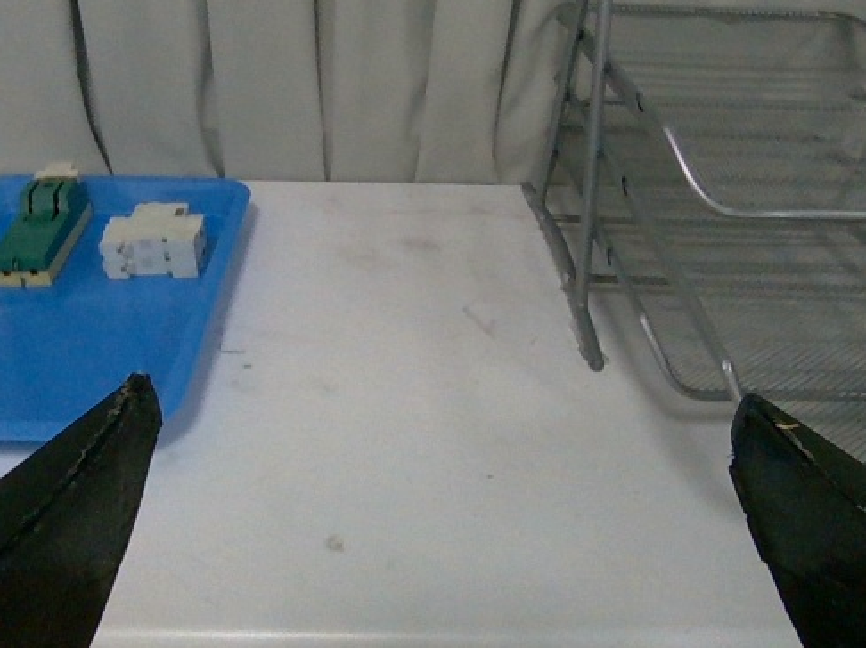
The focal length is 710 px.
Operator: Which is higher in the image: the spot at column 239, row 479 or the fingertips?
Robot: the fingertips
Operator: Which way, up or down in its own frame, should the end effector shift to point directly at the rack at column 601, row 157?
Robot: down
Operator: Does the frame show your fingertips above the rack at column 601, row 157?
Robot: no
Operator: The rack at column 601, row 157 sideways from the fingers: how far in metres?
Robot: right 0.160
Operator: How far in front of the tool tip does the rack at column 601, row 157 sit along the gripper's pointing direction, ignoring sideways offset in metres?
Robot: 0.395
